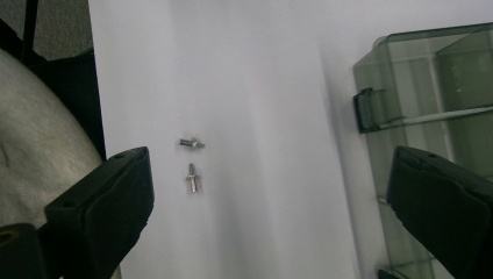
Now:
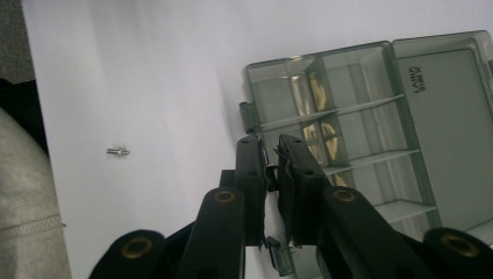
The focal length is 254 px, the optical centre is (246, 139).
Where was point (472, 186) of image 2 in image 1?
out of view
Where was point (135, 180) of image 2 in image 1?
[210, 182]
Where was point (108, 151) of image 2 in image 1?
[181, 142]
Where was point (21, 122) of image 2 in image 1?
[63, 100]
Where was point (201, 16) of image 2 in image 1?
out of view
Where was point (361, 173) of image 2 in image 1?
out of view
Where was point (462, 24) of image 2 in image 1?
out of view
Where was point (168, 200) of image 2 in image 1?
[250, 211]
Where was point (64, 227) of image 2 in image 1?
hidden
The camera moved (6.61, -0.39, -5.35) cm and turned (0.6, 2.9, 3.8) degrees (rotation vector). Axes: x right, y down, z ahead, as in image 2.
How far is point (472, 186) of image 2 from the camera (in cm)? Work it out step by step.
Match in image 1: out of view, so can't triangulate
Depth by eye: about 25.4 cm
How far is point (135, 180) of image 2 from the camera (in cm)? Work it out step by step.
Match in image 1: (210, 182)
Lens distortion: small
With the camera's turn undone = (210, 182) rotated by (-0.6, -2.9, -3.8) degrees = (200, 188)
Shift in x = 200 - 135 = 65 px
Pixels from centre = 200 - 246 = -46 px
Depth = (focal length * move right - pixels from centre * move ahead) / shift = (254 * 6.61 - (-46) * (-5.35)) / 65 = (1678.94 - 246.1) / 65 = 1432.84 / 65 = 22.0 cm
